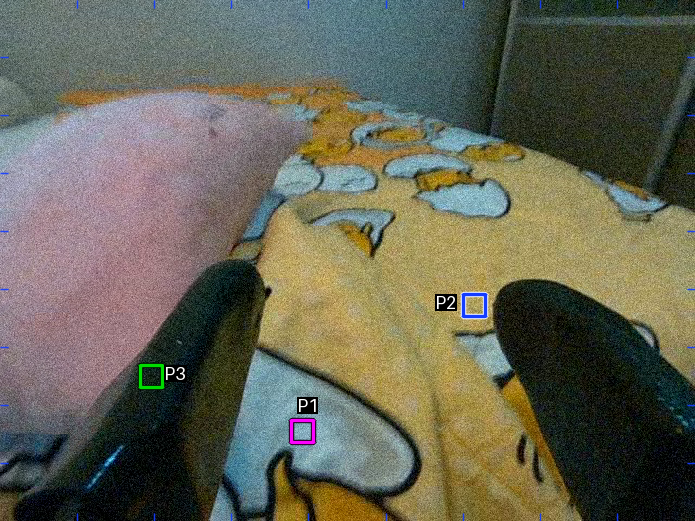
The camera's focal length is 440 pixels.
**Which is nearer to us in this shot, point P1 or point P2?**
Point P1

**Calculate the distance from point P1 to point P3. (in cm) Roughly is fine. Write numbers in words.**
Twenty-three centimetres

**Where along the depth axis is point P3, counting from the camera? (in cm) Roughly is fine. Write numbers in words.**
Six centimetres

